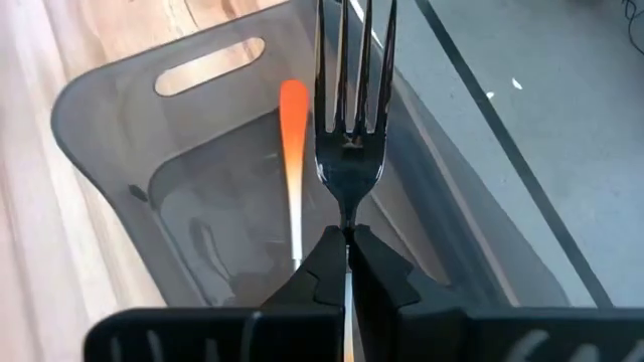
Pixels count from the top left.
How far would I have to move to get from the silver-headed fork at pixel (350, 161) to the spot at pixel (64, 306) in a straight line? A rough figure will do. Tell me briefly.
Straight line: 0.17 m.
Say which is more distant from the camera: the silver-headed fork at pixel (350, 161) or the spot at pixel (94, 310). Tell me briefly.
The spot at pixel (94, 310), I'd say.
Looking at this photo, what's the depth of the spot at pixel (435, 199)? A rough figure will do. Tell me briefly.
Its depth is about 0.22 m.
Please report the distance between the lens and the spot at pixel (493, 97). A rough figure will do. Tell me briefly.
Its depth is about 1.49 m.
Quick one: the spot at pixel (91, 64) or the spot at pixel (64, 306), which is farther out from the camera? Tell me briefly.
The spot at pixel (91, 64) is further away.
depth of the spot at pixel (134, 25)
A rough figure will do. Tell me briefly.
The camera is 0.22 m from the spot at pixel (134, 25).
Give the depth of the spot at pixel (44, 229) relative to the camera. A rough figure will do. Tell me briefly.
0.18 m, roughly.
